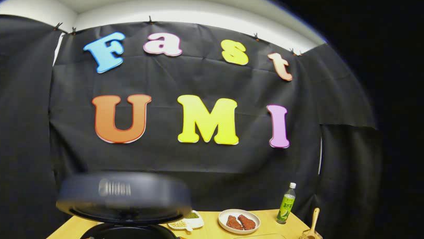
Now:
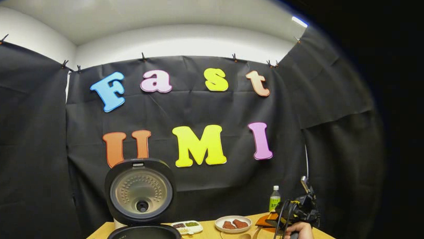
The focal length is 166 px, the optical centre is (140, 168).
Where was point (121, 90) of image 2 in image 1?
[120, 50]
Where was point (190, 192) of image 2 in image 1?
[192, 174]
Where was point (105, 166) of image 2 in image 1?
[92, 135]
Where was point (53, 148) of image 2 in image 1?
[33, 114]
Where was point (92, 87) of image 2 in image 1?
[86, 47]
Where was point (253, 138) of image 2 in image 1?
[271, 121]
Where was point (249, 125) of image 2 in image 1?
[268, 107]
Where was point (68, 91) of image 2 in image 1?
[58, 52]
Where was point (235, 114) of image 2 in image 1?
[252, 92]
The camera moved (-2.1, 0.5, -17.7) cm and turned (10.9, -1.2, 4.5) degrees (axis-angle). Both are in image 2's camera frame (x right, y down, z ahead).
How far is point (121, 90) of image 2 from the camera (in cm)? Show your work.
Same point in image 1: (120, 50)
Lens distortion: too large to triangulate
Depth by eye ≈ 101.6 cm
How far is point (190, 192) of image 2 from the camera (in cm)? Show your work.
Same point in image 1: (192, 174)
Lens distortion: too large to triangulate
Depth by eye ≈ 95.1 cm
